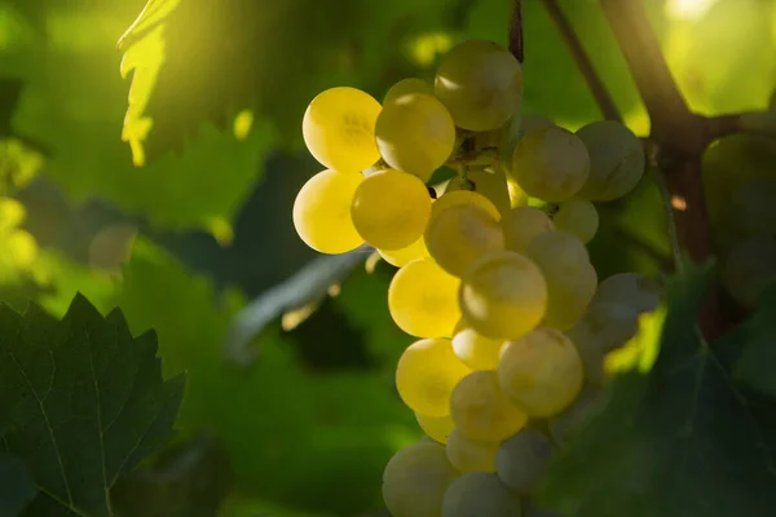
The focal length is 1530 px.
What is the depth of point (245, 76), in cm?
34.0
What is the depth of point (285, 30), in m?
0.340
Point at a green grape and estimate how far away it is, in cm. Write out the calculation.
Position in the image: (480, 84)
Opposite edges: (462, 43), (497, 127)
Span in pixels = √((497 - 462)² + (127 - 43)²) = 91 px
True span ≈ 1.6 cm
Depth = focal length · true span / span in pixels = 1530 · 1.6 / 91 = 26.9 cm
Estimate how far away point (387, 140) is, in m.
0.272
